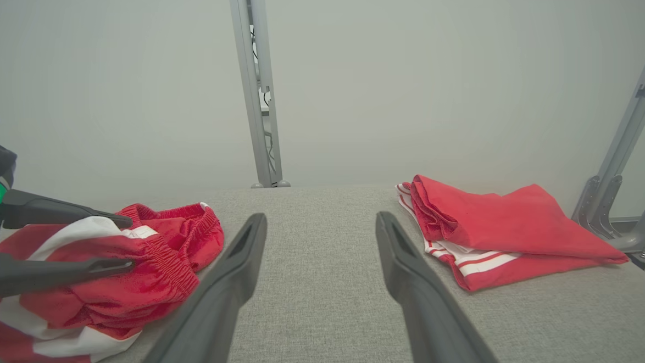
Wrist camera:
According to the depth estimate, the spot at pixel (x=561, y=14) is 62.8 cm from the camera.
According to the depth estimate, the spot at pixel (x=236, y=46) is 64.7 cm from the camera.
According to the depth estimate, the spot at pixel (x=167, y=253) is 20.2 cm from the camera.
